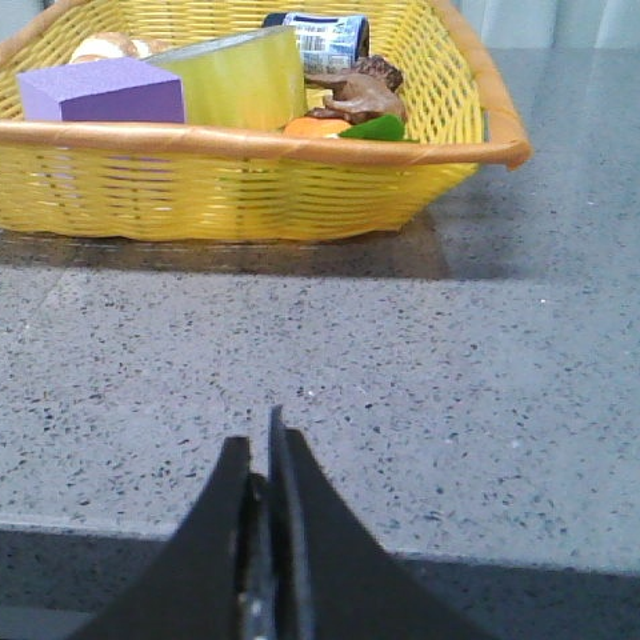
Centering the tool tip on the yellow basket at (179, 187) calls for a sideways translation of 0.036 m to the left.
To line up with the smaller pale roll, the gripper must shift left.
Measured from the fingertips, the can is 0.444 m away.
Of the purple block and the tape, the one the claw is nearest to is the purple block.
